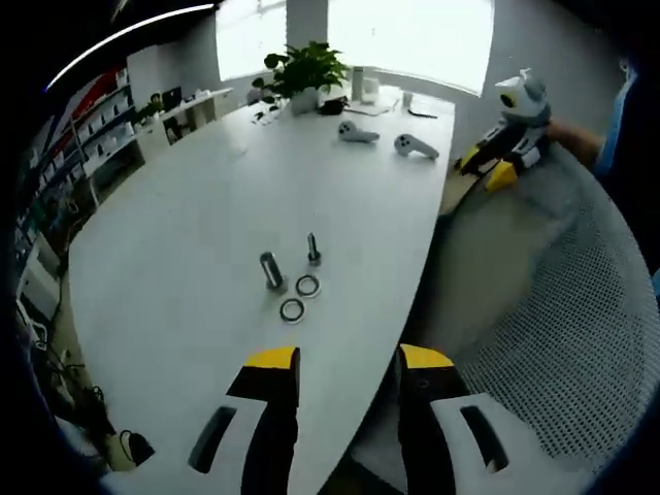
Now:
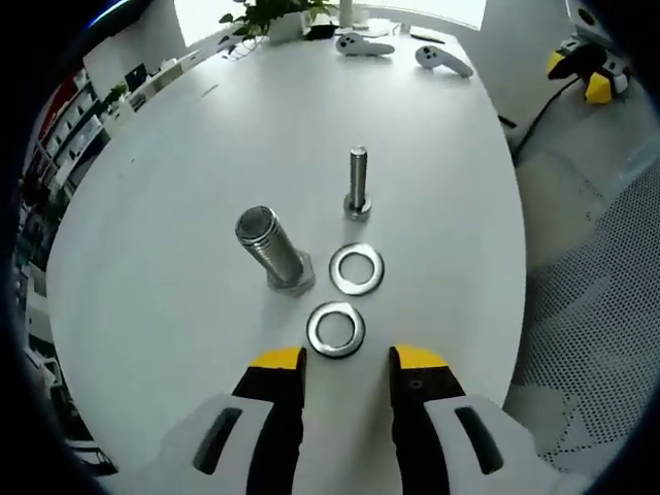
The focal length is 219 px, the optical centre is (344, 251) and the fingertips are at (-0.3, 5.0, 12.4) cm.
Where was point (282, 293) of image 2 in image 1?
[271, 291]
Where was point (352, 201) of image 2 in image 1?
[310, 255]
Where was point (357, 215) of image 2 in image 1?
[313, 262]
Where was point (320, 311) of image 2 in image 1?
[288, 302]
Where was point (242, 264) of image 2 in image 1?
[245, 273]
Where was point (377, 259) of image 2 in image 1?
[320, 284]
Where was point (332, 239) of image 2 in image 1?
[300, 271]
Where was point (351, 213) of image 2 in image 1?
[310, 260]
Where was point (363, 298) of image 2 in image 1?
[309, 299]
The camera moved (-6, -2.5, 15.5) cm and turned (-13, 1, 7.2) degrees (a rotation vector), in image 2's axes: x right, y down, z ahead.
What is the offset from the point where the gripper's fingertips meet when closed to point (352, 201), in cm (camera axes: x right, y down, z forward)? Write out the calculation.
In image 1: (310, 255)
Lens distortion: small
With the camera's turn undone = (310, 255) rotated by (13, -1, -7.2) degrees = (303, 209)
Shift in x = 303 - 352 = -49 px
Pixels from centre = 303 - 344 = -41 px
Depth = (focal length × move right - pixels from centre × move ahead) / shift = (219 × (-6) - (-41) × 15.5) / (-49) = (-1314 - (-635.5)) / (-49) = -678.5 / (-49) = 13.8 cm
Right of the camera = (x - centre x) × depth / focal length = (352 - 344) × 13.8 / 219 = 0.5 cm
Down from the camera = (y - centre y) × depth / focal length = (201 - 251) × 13.8 / 219 = -3.2 cm
From the fingertips = (right, down, depth) - fingertips = (0.5, -3.2, 13.8) - (-0.3, 5.0, 12.4) = (0.8, -8.2, 1.4) cm
Between the fingers? no
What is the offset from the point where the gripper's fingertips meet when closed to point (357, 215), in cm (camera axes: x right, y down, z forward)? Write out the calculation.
In image 1: (313, 262)
Lens distortion: small
With the camera's turn undone = (313, 262) rotated by (13, -1, -7.2) degrees = (307, 216)
Shift in x = 307 - 357 = -50 px
Pixels from centre = 307 - 344 = -37 px
Depth = (focal length × move right - pixels from centre × move ahead) / shift = (219 × (-6) - (-37) × 15.5) / (-50) = (-1314 - (-573.5)) / (-50) = -740.5 / (-50) = 14.8 cm
Right of the camera = (x - centre x) × depth / focal length = (357 - 344) × 14.8 / 219 = 0.9 cm
Down from the camera = (y - centre y) × depth / focal length = (215 - 251) × 14.8 / 219 = -2.4 cm
From the fingertips = (right, down, depth) - fingertips = (0.9, -2.4, 14.8) - (-0.3, 5.0, 12.4) = (1.2, -7.4, 2.4) cm
Between the fingers? no
